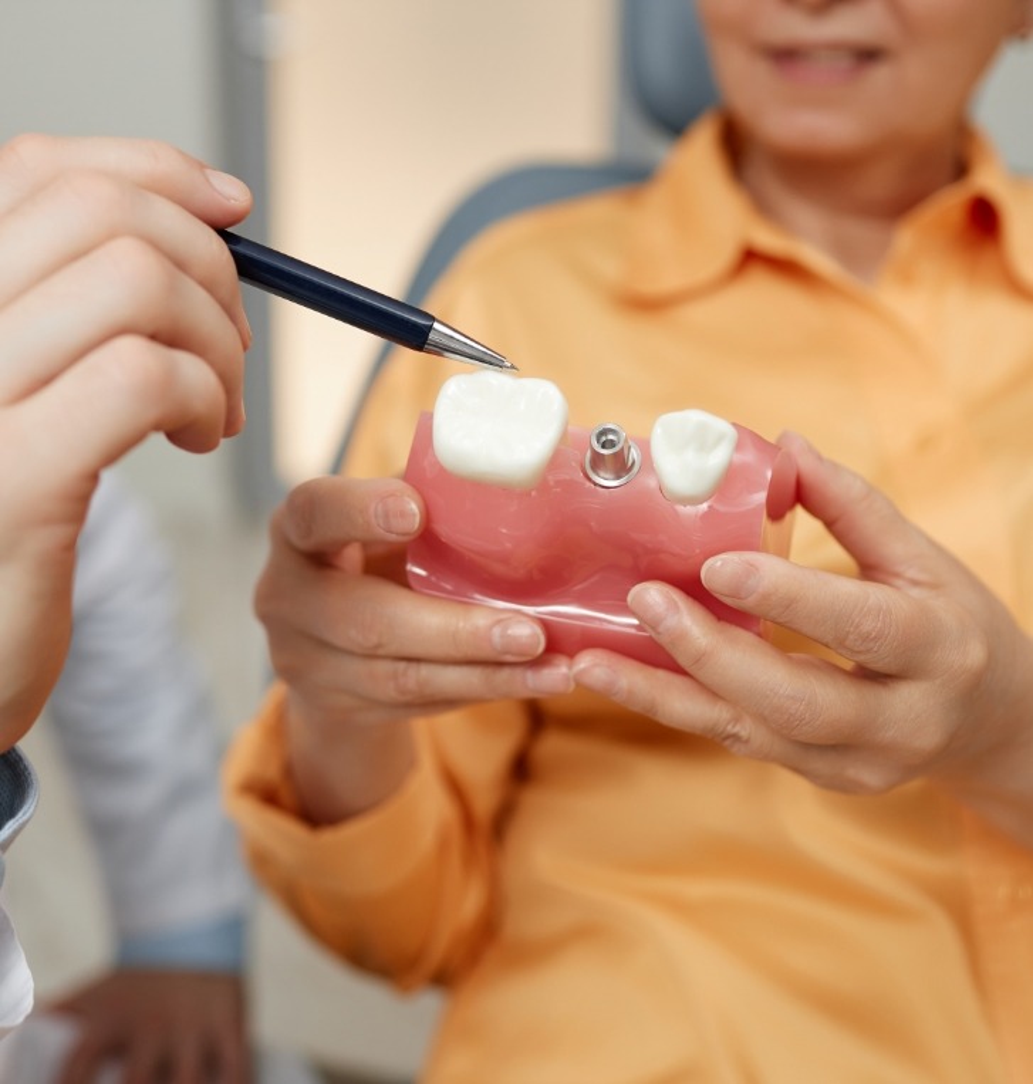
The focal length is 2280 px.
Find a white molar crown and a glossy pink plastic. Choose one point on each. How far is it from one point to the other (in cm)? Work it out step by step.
White molar crown: pixel (498, 428), depth ≈ 55.0 cm
Glossy pink plastic: pixel (593, 539), depth ≈ 57.7 cm
Offset across the image ≈ 3.6 cm
Depth offset = 57.7 − 55.0 = 2.7 cm
Straight-line distance = √(offset across the image² + depth offset²) = √(3.6² + 2.7²) = 4.5 cm
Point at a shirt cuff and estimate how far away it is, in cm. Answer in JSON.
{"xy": [328, 846], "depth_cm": 70.4}
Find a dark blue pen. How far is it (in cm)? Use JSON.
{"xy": [353, 304], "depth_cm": 55.0}
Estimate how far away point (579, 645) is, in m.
0.593
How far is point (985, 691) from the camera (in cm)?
59.8
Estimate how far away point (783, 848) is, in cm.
69.6
